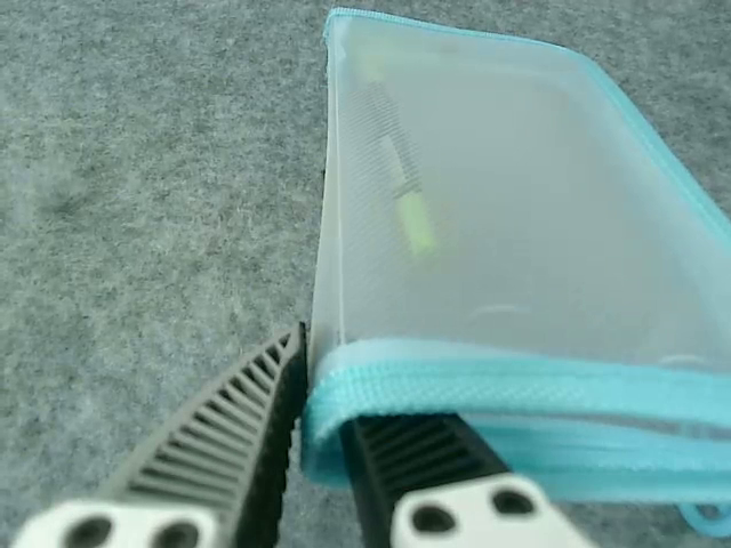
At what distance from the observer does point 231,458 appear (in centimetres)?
7.3

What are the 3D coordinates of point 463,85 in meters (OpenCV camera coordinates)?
(0.038, -0.074, 0.197)

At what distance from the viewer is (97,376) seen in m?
0.17

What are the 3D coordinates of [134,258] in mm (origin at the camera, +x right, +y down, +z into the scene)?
(-85, -8, 191)

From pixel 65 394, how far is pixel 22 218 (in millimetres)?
73

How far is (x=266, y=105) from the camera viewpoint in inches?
8.56

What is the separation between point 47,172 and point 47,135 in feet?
0.06

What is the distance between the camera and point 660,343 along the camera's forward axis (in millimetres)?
157

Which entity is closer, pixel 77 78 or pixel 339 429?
pixel 339 429

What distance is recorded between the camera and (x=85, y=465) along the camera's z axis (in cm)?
16.5

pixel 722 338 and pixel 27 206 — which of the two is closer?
pixel 722 338

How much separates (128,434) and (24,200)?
0.338ft

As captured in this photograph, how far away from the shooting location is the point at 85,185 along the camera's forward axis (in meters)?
0.20

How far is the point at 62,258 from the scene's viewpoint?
0.19m

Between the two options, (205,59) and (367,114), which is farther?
(205,59)

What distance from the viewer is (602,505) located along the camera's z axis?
162mm

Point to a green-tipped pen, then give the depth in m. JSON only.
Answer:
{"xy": [411, 210], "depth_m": 0.168}

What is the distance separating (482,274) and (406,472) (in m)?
0.10
